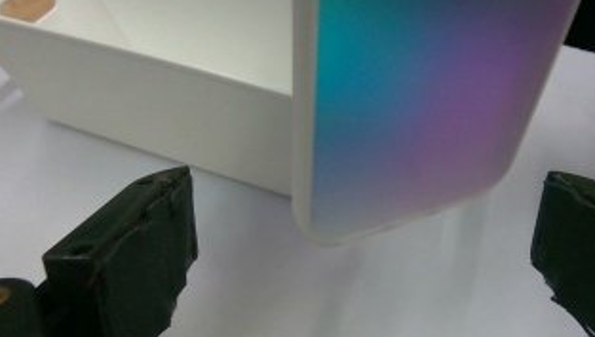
Query: Could you estimate how far pixel (63, 2) is from the camera (mm)?
Result: 305
Query: ok so pixel (248, 158) and pixel (274, 130), which one is further away from the camera in this shot
Result: pixel (248, 158)
Query: I'm wondering how far pixel (238, 328) is from pixel (274, 130). Give it in mm.
Result: 104
Query: Is it pixel (238, 328) or pixel (172, 149) that's closer to the camera?
Result: pixel (238, 328)
